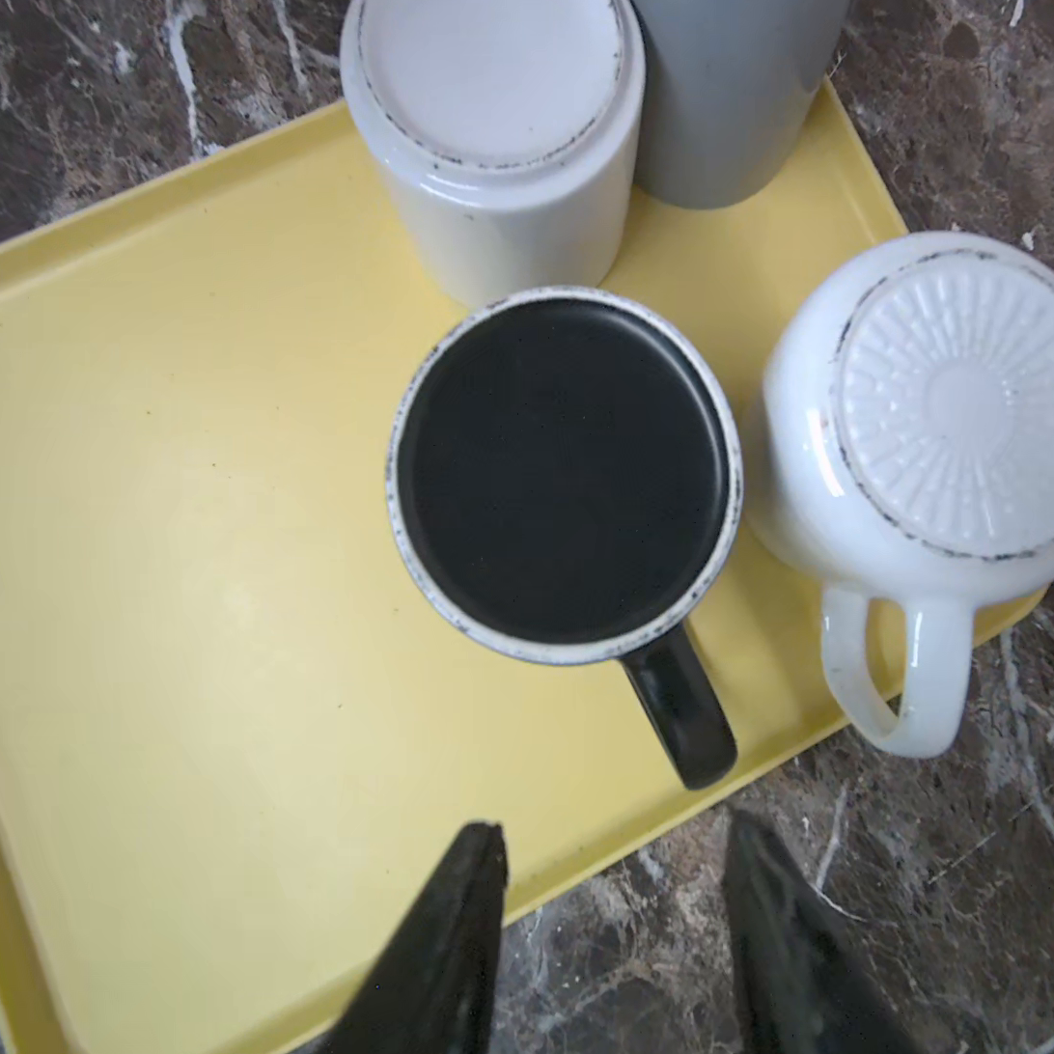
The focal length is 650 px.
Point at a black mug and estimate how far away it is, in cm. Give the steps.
Pixel: (567, 462)
Endpoints: (393, 532), (733, 540)
Apparent span = √((733 − 393)² + (540 − 532)²) = 340 px
Physical span ≈ 7.4 cm
Depth = focal length × physical span ÷ apparent span = 650 × 7.4 ÷ 340 = 14.1 cm
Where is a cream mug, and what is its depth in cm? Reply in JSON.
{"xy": [939, 458], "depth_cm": 15.8}
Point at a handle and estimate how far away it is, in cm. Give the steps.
Pixel: (669, 679)
Endpoints: (651, 724), (715, 695)
Apparent span = √((715 − 651)² + (724 − 695)²) = 70 px
Physical span ≈ 1.7 cm
Depth = focal length × physical span ÷ apparent span = 650 × 1.7 ÷ 70 = 15.8 cm
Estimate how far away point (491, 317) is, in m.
0.147
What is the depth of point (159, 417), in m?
0.234
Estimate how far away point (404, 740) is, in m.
0.225
